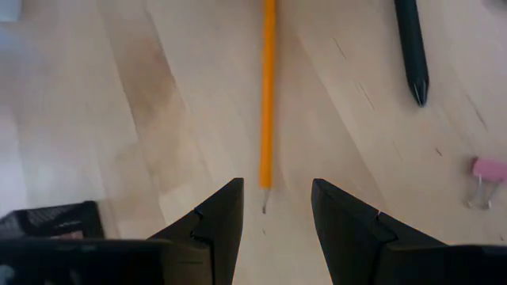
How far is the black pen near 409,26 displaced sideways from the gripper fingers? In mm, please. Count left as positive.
-72

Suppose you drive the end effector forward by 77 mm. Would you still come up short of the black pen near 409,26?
no

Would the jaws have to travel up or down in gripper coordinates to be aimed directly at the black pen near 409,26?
up

